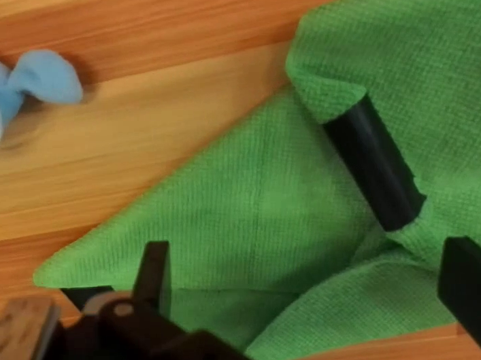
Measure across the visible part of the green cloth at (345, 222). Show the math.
Physical span ≈ 13.8 cm
Edges: (318, 8), (361, 341)
Apparent span = √((361 − 318)² + (341 − 8)²) = 336 px
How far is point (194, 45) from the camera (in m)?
0.198
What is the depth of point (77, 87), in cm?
20.2
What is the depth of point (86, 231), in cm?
24.0
